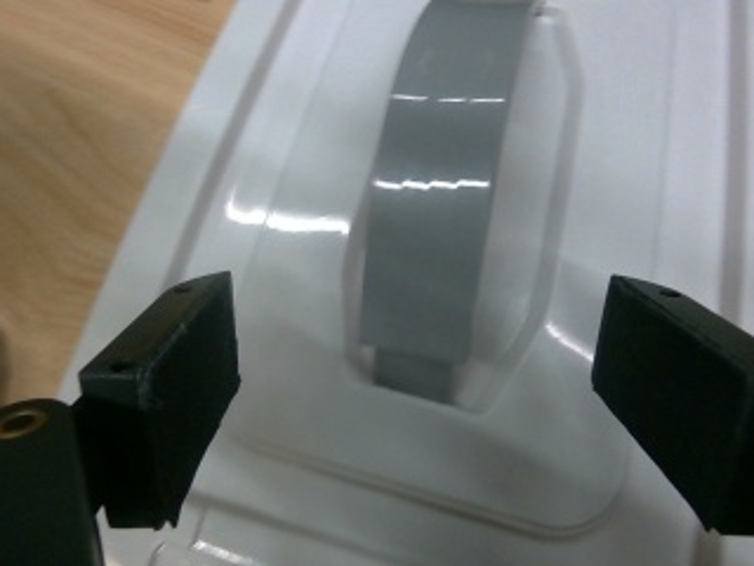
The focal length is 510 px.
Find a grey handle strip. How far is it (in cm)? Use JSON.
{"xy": [451, 100], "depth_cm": 10.2}
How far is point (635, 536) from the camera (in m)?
0.117
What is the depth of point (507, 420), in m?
0.127
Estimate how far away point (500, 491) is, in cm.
12.1
